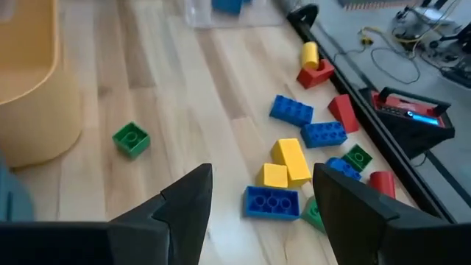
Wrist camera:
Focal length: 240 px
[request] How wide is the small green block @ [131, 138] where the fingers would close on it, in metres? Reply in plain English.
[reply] The width of the small green block @ [131, 138] is 0.038 metres.
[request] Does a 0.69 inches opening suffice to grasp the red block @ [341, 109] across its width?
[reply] no
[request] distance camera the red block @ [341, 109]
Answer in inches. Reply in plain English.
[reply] Seen from the camera, the red block @ [341, 109] lies at a depth of 15.6 inches.
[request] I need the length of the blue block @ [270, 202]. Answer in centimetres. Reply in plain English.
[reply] The real-world length of the blue block @ [270, 202] comes to approximately 6.6 centimetres.
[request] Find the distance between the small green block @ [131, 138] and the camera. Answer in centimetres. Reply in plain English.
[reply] Along the camera's viewing axis, the small green block @ [131, 138] is 29.8 centimetres out.
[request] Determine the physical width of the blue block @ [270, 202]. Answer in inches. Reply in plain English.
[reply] To fit around the blue block @ [270, 202], the fingers should spread 1.4 inches.
